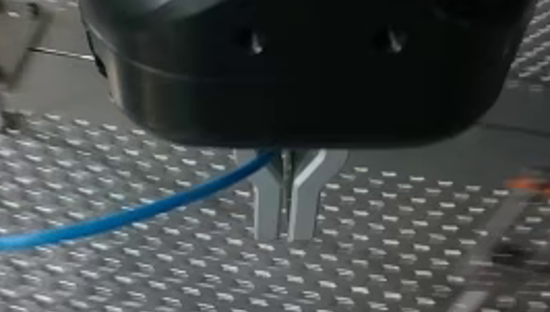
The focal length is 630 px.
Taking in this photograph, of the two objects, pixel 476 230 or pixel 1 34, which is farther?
pixel 1 34

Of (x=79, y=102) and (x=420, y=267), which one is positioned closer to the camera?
(x=420, y=267)

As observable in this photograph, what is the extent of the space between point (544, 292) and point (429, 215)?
0.275 ft

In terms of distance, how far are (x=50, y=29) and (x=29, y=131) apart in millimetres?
113

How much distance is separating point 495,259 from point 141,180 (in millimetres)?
234

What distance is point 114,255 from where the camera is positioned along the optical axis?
1.193 feet

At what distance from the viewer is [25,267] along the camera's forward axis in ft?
1.144

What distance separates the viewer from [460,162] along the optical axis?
471mm

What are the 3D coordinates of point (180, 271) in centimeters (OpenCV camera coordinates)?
(-5.5, 6.8, 36.4)

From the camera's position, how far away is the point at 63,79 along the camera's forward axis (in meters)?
0.462

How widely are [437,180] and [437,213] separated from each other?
3.0 centimetres

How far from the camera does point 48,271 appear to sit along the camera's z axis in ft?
1.151

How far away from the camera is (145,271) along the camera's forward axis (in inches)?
14.28

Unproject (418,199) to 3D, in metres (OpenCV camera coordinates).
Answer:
(0.099, 0.030, 0.439)

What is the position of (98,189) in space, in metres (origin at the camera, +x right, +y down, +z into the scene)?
(-0.113, 0.021, 0.396)

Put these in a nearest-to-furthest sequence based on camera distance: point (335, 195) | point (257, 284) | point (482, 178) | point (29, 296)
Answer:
point (29, 296) → point (257, 284) → point (335, 195) → point (482, 178)

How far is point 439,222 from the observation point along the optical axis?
0.428 metres

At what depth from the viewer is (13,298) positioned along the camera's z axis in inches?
13.17

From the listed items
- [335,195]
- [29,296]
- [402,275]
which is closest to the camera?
[29,296]

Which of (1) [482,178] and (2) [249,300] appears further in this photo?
(1) [482,178]

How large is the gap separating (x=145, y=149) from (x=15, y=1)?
19.1 cm

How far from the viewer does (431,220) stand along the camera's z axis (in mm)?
428

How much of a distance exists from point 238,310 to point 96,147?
155 millimetres
